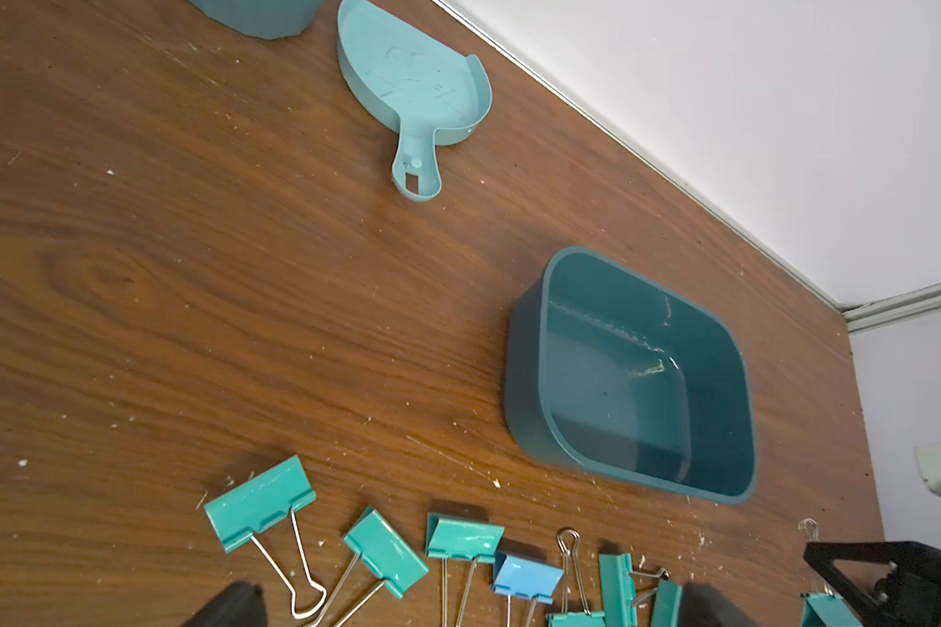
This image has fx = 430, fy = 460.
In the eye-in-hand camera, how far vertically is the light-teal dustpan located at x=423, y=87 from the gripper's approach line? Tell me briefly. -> Just 102 mm up.
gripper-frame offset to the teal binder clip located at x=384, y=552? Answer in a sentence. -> Go 49 mm left, 143 mm down and 121 mm forward.
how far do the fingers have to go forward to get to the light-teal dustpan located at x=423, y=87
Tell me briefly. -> 391 mm.
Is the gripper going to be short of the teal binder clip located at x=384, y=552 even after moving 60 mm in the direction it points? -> Yes
